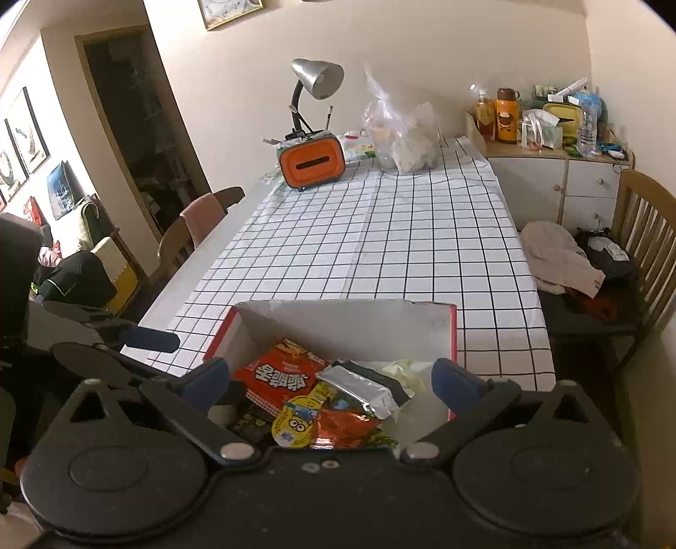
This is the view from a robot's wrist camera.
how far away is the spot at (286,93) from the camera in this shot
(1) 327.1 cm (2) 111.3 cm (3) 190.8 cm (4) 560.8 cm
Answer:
(2)
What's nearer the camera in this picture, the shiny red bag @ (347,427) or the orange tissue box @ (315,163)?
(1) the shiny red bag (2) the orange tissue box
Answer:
(1)
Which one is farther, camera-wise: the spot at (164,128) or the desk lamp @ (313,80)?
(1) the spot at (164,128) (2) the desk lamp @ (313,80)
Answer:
(1)
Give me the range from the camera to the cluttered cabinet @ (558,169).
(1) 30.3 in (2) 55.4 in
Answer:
(1)
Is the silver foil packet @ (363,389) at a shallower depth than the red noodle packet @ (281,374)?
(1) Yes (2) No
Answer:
(1)
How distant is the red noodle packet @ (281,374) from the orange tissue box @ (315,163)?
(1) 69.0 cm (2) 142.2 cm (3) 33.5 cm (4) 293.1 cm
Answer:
(1)
